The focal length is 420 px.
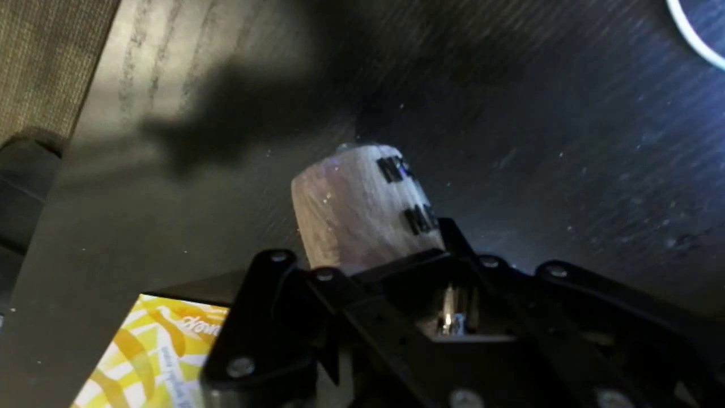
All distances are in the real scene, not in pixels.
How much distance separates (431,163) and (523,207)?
0.191 feet

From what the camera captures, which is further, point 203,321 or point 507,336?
point 203,321

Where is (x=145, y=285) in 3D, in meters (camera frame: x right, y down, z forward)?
(-0.146, 0.053, 0.276)

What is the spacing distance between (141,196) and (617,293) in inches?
9.36

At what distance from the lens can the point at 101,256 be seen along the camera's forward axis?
10.49 inches

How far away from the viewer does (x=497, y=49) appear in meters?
0.188

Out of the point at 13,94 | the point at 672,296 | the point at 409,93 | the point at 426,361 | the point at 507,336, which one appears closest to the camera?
the point at 426,361

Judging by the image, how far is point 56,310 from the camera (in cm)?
29.2

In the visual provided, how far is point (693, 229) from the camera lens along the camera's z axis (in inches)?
9.04

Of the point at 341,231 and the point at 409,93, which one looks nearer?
the point at 341,231

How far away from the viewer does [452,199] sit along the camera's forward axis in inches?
9.10

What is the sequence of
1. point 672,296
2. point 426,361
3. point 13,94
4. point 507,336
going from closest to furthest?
point 426,361 → point 507,336 → point 672,296 → point 13,94

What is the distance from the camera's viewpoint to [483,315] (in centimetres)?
12.2

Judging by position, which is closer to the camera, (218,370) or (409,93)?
(218,370)

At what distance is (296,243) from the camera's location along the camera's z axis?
0.252 metres

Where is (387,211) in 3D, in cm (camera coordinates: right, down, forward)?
(0.8, 0.2, 15.6)

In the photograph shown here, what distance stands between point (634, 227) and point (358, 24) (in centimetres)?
18.4

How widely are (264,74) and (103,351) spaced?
25.4cm

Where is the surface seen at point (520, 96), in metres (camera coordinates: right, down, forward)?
(0.073, -0.051, 0.196)

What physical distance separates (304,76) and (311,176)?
0.061 m

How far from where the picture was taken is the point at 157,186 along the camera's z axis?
0.237m

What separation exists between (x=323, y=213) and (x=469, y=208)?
0.104 meters

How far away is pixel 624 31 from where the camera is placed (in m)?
0.180
